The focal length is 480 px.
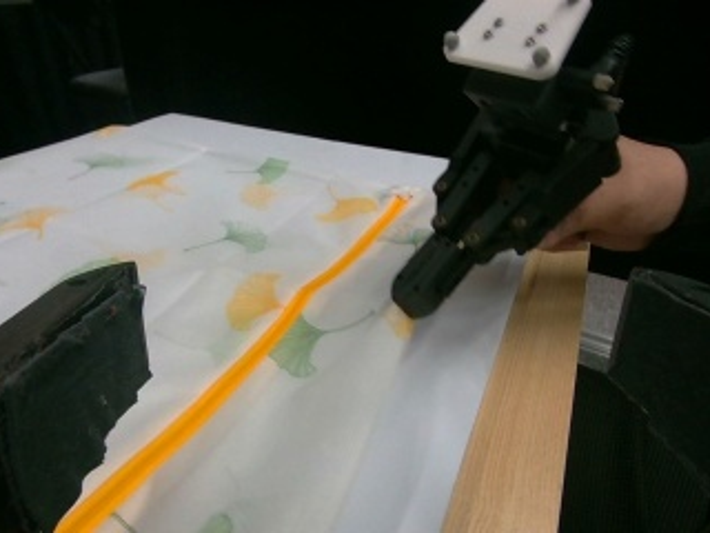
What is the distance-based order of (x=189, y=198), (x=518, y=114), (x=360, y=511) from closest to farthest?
(x=360, y=511), (x=518, y=114), (x=189, y=198)

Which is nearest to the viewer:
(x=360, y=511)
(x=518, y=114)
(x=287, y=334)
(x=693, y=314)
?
(x=693, y=314)

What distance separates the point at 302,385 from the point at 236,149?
37.0cm

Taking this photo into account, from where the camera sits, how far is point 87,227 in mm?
363

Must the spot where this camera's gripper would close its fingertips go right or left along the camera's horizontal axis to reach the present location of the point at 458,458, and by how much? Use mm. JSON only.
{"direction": "right", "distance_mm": 40}

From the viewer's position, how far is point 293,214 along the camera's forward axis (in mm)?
403

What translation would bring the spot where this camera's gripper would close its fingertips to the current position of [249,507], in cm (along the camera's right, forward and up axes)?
(-4.5, 6.9, -8.5)

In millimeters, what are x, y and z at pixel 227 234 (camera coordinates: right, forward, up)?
(-98, 367, 25)

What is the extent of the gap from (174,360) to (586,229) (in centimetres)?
23.9

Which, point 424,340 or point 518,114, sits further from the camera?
point 424,340

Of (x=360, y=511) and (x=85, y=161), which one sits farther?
(x=85, y=161)

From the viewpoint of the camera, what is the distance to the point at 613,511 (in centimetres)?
26.3

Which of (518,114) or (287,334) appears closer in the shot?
(518,114)

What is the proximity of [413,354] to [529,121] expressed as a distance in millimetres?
130

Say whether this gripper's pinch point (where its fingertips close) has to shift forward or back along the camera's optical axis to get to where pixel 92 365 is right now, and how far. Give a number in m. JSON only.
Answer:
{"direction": "back", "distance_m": 0.044}

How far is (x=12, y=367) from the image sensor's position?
0.056 meters

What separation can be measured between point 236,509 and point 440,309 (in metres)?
0.168

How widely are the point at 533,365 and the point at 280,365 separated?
149mm

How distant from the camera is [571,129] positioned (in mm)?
227

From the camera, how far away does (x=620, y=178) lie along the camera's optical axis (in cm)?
26.5

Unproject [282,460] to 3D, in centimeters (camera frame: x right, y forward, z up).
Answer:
(-3.1, 20.1, -8.2)

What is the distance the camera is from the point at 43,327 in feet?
0.207

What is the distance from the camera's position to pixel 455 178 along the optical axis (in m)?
0.264

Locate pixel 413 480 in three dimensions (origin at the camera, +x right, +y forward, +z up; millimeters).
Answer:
(24, 198, -88)

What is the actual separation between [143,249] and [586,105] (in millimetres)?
290

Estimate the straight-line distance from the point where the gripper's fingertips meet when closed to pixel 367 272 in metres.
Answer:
0.219

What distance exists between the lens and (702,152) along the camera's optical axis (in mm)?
283
